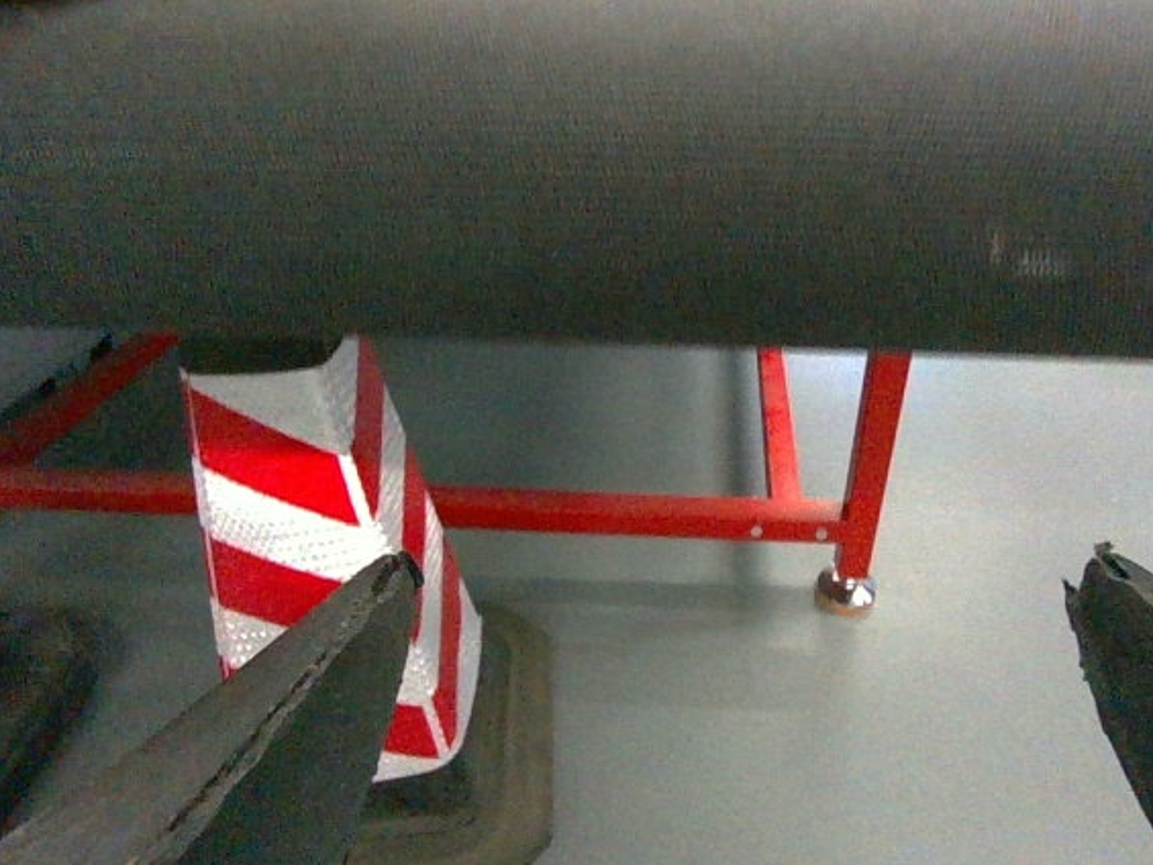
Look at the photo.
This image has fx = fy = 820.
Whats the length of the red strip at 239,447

roughly 4.7 in

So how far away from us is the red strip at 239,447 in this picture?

roughly 24.1 in

